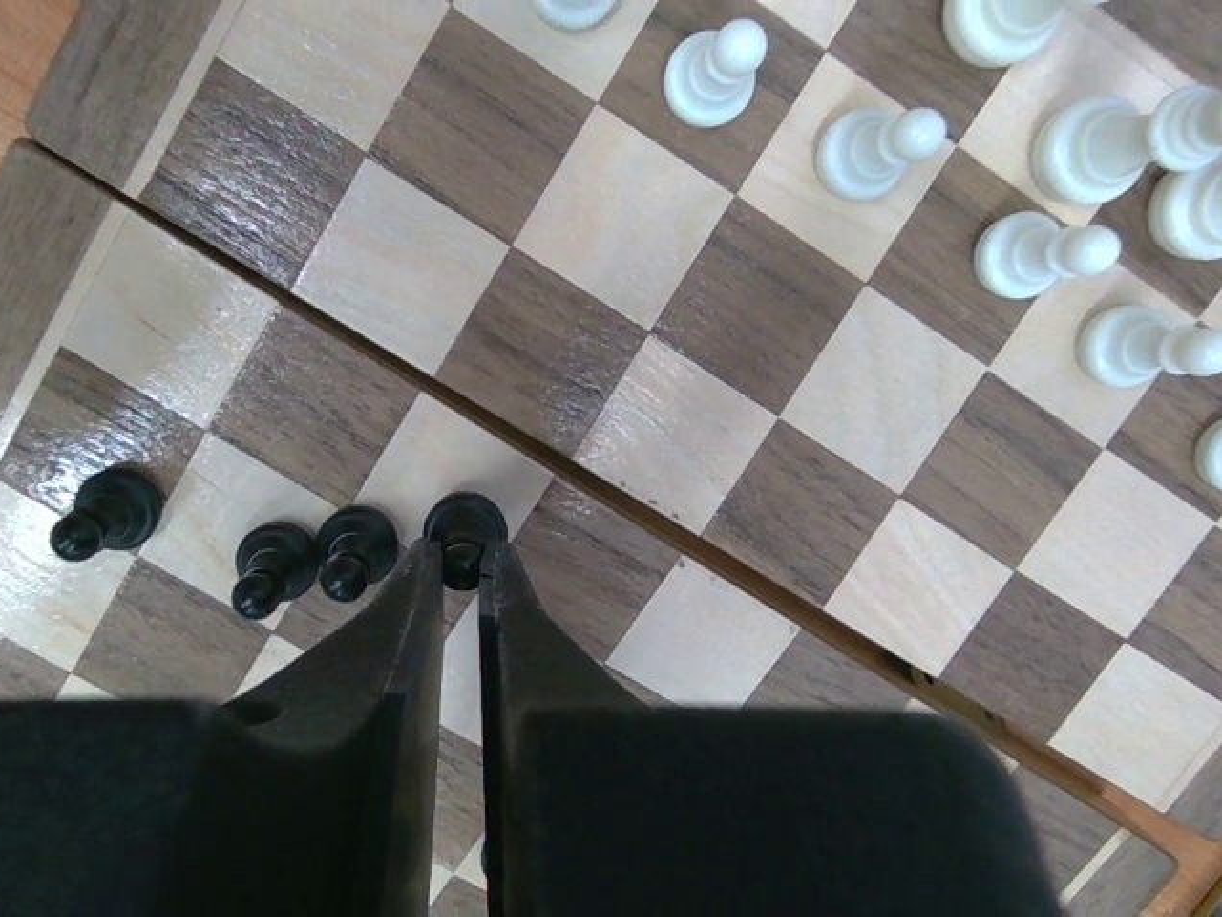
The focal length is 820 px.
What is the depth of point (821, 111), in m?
0.149
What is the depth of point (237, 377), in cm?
15.4
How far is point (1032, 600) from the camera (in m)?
0.169
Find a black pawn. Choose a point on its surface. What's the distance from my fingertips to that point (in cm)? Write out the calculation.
Where the fingertips would meet: at (465, 561), depth: about 14.9 cm
Black pawn: at (109, 524), depth: about 14.6 cm
Ahead = object depth - fingertip depth = 14.6 - 14.9 = -0.3 cm
Right of the fingertips: about -6.3 cm
Down from the fingertips: about -0.7 cm
Total distance = sqrt(ahead^2 + right^2 + down^2) = sqrt((-0.3)^2 + (-6.3)^2 + (-0.7)^2) = 6.3 cm
